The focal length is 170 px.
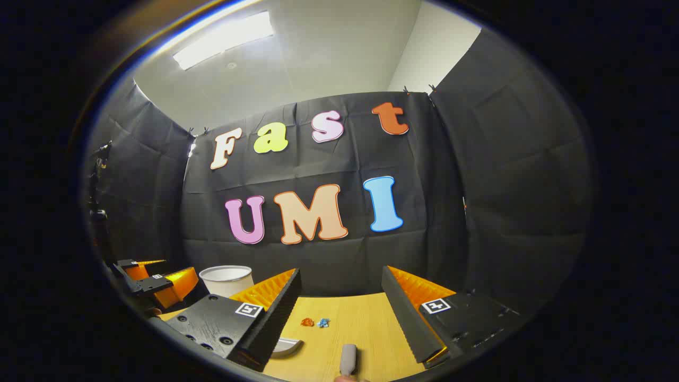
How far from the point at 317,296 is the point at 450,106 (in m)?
1.66

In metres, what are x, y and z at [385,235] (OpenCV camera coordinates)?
(0.242, 0.243, 0.860)

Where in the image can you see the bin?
(227,278)

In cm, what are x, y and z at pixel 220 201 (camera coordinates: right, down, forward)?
(-82.5, 4.8, 96.1)

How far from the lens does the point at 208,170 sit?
102.7 cm

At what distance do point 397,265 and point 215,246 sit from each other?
46.63 inches

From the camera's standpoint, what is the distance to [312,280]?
832 mm

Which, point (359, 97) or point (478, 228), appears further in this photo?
point (359, 97)

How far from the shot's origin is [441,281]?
0.76 meters

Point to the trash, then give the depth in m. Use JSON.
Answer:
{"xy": [324, 322], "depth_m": 0.476}

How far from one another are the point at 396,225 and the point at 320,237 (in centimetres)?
41.5

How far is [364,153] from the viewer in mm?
974

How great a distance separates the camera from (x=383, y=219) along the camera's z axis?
0.88m

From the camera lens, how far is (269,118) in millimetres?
1096

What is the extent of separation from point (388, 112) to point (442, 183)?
0.66 meters

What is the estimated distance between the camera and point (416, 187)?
0.90 meters

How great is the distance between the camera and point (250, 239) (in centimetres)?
90.0

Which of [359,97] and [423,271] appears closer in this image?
[423,271]
